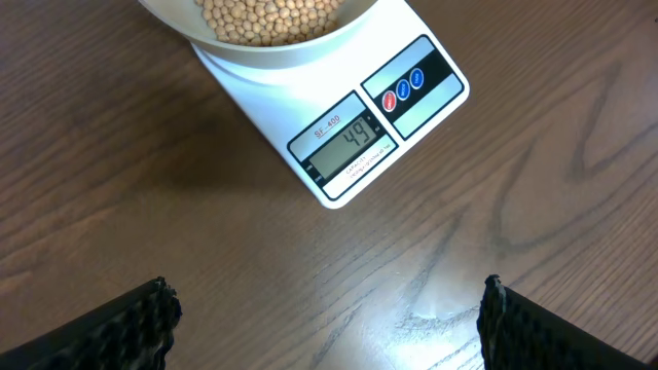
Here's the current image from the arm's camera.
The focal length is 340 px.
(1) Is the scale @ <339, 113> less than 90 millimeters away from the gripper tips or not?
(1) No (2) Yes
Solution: (1) No
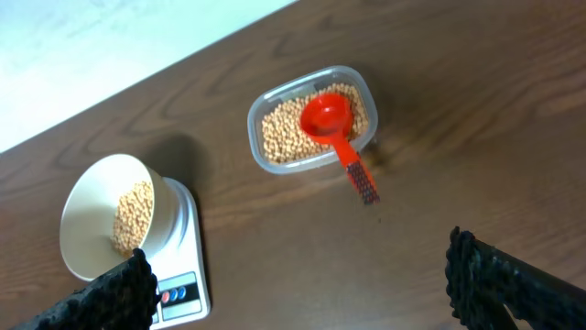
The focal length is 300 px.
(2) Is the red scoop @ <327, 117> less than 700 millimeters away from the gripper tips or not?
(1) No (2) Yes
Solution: (2) Yes
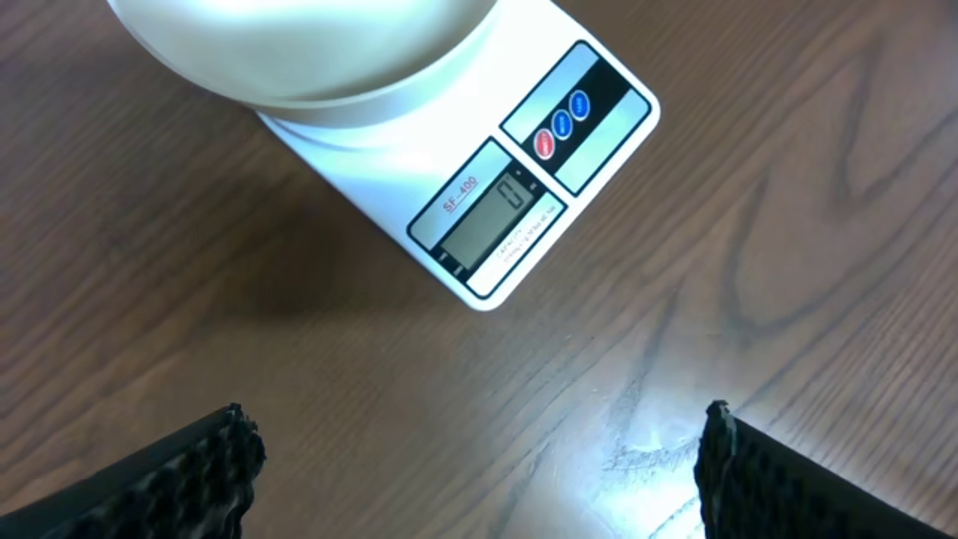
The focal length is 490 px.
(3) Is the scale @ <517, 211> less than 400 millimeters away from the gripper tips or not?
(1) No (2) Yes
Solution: (2) Yes
